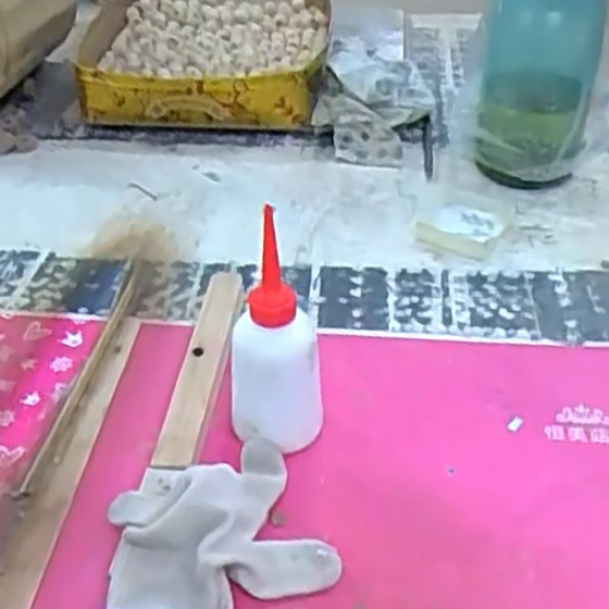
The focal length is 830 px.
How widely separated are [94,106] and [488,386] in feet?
1.859

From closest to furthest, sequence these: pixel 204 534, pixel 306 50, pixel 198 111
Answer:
pixel 204 534 < pixel 198 111 < pixel 306 50

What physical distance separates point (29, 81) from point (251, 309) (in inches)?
25.47

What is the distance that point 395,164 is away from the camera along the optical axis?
0.872 metres

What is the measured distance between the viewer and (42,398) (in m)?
0.606

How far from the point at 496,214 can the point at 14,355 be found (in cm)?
45.3

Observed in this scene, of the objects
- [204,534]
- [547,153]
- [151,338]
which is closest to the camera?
[204,534]

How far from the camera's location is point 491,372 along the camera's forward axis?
62.2 cm

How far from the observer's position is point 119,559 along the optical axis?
0.473m

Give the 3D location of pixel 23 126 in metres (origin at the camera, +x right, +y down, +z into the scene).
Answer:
(-0.331, -0.209, 0.970)

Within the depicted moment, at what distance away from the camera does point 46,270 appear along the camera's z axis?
0.732m

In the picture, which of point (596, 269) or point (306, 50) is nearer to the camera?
point (596, 269)

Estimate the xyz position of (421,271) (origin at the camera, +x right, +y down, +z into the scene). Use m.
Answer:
(0.104, -0.029, 0.732)

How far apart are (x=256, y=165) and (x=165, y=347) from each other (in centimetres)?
29.0

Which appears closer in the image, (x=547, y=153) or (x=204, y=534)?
(x=204, y=534)

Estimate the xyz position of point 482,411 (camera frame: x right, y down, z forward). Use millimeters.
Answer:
(128, 77, 594)

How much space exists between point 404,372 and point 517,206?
26.6 cm

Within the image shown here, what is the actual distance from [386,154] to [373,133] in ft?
0.092

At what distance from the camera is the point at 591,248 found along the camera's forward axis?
0.749 metres

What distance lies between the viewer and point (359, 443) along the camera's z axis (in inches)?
22.58

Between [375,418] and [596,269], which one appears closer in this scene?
[375,418]

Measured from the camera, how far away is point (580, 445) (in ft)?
1.882

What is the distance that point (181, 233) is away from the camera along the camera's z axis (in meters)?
0.768
